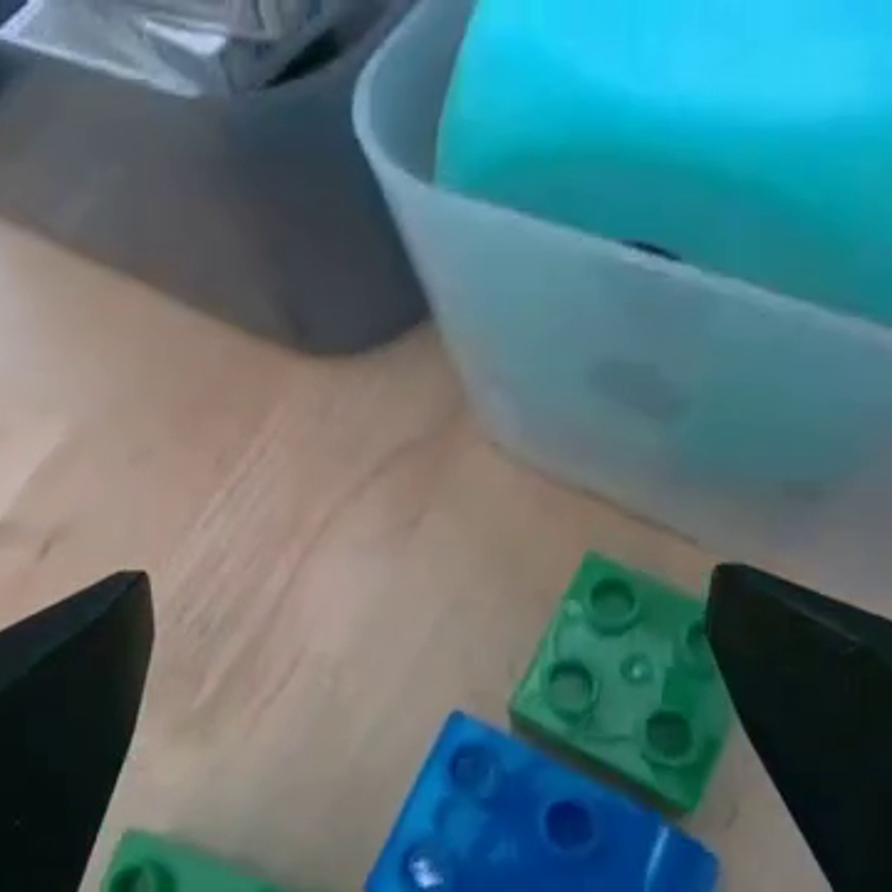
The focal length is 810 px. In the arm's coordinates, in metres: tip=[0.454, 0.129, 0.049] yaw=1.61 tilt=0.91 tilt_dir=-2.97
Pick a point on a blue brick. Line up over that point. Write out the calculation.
Blue brick: at (546, 816)
Where the gripper would land: (451, 694)
Gap right in the picture ≈ 0.014 m
Gap up in the picture ≈ -0.025 m
Picture right, in the arm's axes = (cos(yaw), sin(yaw)) = (cos(1.61), sin(1.61)) = (-0.039, 0.999)
Picture up, in the arm's axes = (-sin(yaw), cos(yaw)) = (-0.999, -0.039)
Move = gap right · picture right + gap up · picture up = 0.014 · (-0.039, 0.999) + (-0.025) · (-0.999, -0.039) = (0.024, 0.015) m
Target = tip + move = (0.454, 0.129) + (0.024, 0.015) = (0.478, 0.144) m
Length of the move = √(0.024² + 0.015²) = 0.028 m
Lined up to begin with (within 0.02 m)? 0.028 ≥ 0.02, so no
